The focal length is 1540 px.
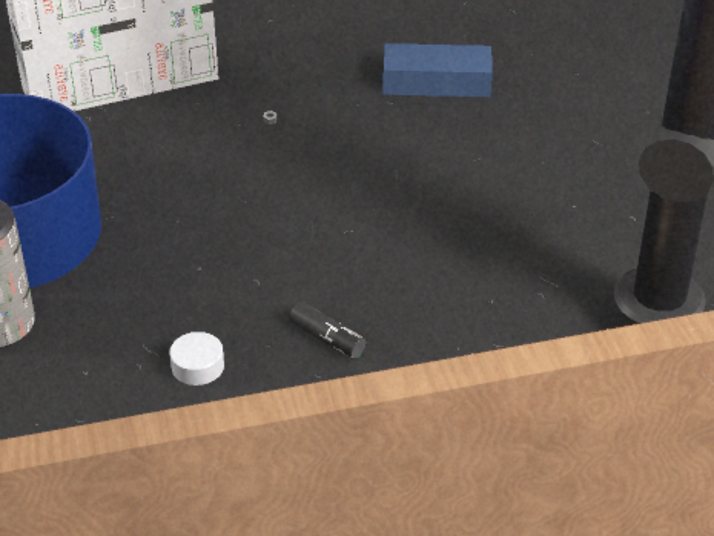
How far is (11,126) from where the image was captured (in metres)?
1.458

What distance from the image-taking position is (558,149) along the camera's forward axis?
152.8cm

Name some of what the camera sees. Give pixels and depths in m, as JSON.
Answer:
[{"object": "pot", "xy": [2, 162], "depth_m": 1.483}, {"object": "cylinder", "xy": [197, 358], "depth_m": 1.288}, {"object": "battery", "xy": [327, 329], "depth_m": 1.315}]

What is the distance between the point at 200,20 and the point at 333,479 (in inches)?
34.73

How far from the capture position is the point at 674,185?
3.955 feet

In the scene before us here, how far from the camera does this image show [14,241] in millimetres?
1273

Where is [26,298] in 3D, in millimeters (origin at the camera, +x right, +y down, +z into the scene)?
(-281, 26, 1318)

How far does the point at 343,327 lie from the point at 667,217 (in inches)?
11.26

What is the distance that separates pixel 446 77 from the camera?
5.177ft

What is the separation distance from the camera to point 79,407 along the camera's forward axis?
1.276 m

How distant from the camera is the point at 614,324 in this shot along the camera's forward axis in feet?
4.376

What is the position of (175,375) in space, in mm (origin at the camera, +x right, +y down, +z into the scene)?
(-152, 90, 1297)

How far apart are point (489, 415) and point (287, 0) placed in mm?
1041

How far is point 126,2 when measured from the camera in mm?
1516
